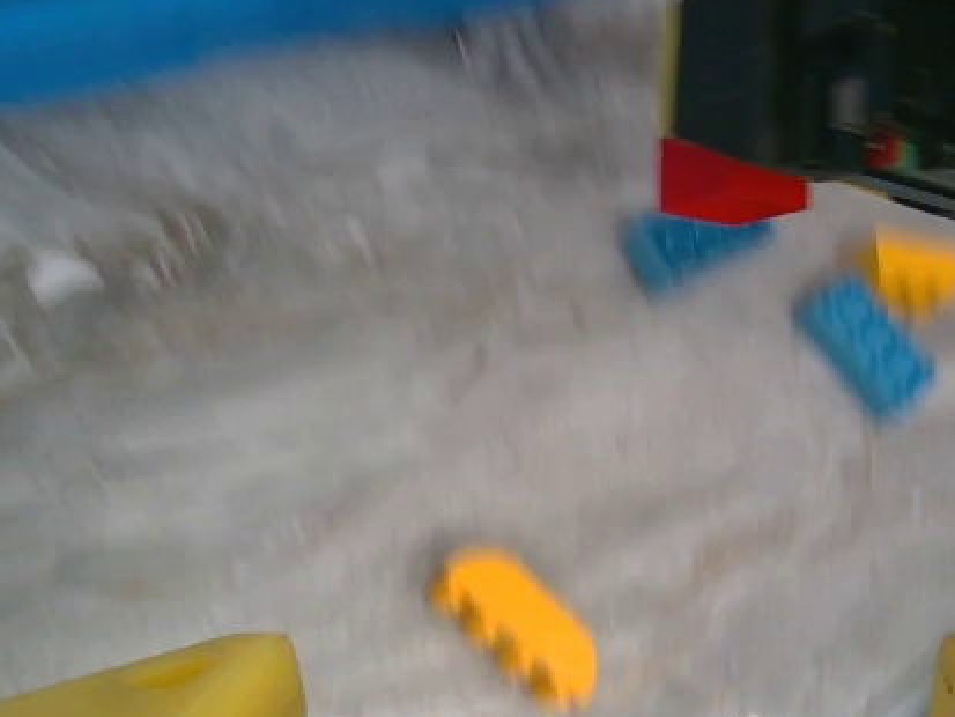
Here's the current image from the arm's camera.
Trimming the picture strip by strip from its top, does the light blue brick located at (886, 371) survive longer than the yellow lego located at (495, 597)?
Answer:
no
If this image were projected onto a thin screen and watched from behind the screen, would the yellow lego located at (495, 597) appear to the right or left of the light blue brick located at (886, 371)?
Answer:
right
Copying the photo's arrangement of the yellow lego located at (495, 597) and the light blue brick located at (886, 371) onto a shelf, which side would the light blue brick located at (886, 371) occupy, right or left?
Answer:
right
